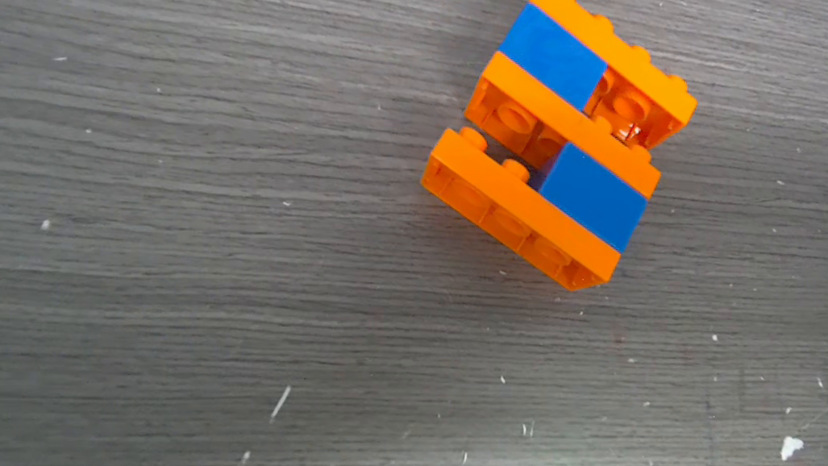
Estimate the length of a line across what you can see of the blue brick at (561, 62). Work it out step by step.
Actual span ≈ 3.1 cm
Edges: (513, 25), (595, 88)
Span in pixels = √((595 - 513)² + (88 - 25)²) = 103 px
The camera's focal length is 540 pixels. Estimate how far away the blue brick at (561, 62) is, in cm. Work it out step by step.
Distance from the camera = focal length × actual span / span in pixels = 540 × 3.1 / 103 = 16.3 cm
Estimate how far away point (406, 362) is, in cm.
17.3
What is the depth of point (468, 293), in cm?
18.2
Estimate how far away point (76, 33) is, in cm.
16.1
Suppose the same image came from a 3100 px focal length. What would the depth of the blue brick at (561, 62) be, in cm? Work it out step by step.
Distance from the camera = focal length × actual span / span in pixels = 3100 × 3.1 / 103 = 93.3 cm
